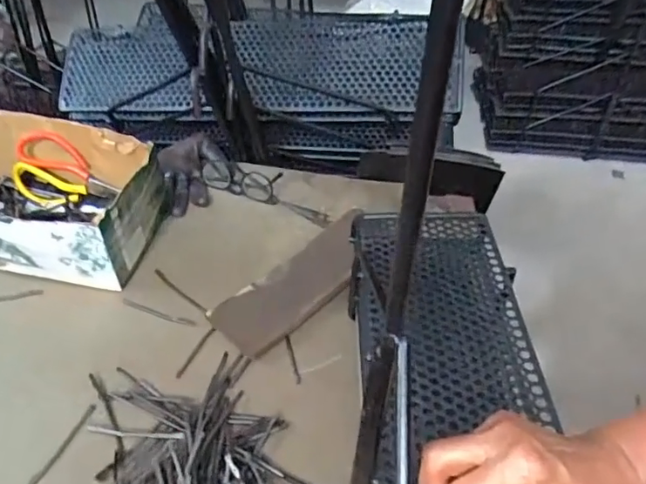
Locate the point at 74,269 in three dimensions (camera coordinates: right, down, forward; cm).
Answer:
(-29.4, 3.2, 60.8)

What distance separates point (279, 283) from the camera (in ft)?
2.06

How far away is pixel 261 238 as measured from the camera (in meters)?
0.71

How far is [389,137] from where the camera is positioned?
0.84 m

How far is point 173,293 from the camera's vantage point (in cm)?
62.5

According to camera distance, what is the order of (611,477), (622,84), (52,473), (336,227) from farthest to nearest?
(622,84)
(336,227)
(52,473)
(611,477)

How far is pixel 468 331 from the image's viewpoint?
496 mm

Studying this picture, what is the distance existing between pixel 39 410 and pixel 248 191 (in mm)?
397

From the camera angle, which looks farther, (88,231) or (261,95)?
(261,95)

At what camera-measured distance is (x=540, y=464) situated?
0.33 metres

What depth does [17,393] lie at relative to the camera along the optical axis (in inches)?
20.35

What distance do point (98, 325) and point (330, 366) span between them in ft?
0.87

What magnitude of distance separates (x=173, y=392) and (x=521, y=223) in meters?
1.41

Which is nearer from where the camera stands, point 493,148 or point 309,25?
point 309,25

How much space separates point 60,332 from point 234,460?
264mm

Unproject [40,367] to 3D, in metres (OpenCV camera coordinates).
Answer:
(-0.301, 0.134, 0.540)

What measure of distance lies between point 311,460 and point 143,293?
0.922 ft

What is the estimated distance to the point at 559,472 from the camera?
0.33m

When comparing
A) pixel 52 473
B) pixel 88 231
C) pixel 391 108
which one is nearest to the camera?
pixel 52 473

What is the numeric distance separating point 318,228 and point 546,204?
47.24 inches

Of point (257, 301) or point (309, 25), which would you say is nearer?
point (257, 301)

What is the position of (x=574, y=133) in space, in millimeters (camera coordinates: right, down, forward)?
(719, -314, 1682)

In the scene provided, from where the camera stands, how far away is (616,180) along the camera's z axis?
66.30 inches
